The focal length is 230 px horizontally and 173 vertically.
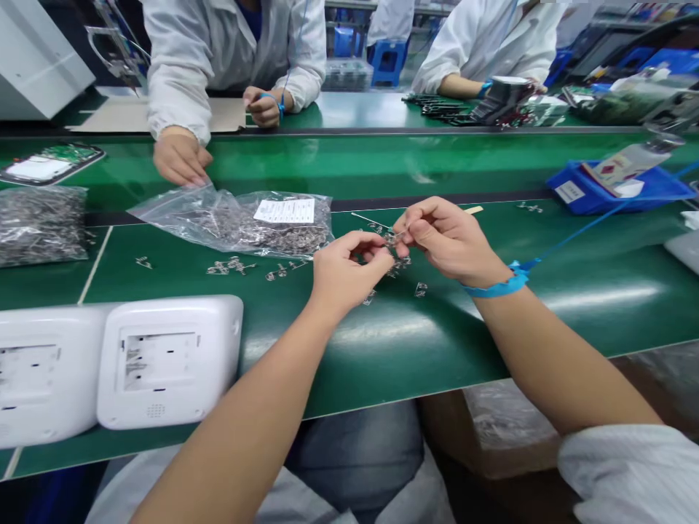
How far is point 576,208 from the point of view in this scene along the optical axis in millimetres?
494

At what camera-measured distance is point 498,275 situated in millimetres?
240

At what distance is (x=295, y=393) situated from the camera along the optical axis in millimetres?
197

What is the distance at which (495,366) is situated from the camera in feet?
0.949

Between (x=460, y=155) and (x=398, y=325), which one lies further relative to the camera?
(x=460, y=155)

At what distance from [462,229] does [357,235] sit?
9.8 centimetres

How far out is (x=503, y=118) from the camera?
2.254 feet

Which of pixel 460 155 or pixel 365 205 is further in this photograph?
pixel 460 155

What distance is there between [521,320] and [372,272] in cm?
15.7

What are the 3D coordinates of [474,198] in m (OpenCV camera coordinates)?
(0.708, -0.480, 1.387)

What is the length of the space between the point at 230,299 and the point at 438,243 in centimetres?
24.2

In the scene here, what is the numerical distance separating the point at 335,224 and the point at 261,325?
228 millimetres

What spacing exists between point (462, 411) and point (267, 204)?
1.784ft

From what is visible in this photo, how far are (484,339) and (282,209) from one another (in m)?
0.356

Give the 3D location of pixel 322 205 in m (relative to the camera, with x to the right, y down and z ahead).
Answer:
(-0.045, -0.121, 0.368)

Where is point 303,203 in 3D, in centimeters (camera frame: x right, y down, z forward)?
(-6.9, -11.5, 33.7)

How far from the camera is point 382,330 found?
0.293 m

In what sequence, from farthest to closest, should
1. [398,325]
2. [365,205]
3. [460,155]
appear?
[460,155] > [365,205] > [398,325]

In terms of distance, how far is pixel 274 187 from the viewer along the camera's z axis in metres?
1.021

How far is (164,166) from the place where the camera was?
0.297 meters

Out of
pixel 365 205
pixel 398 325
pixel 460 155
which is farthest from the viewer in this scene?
pixel 460 155

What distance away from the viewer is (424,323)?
306mm
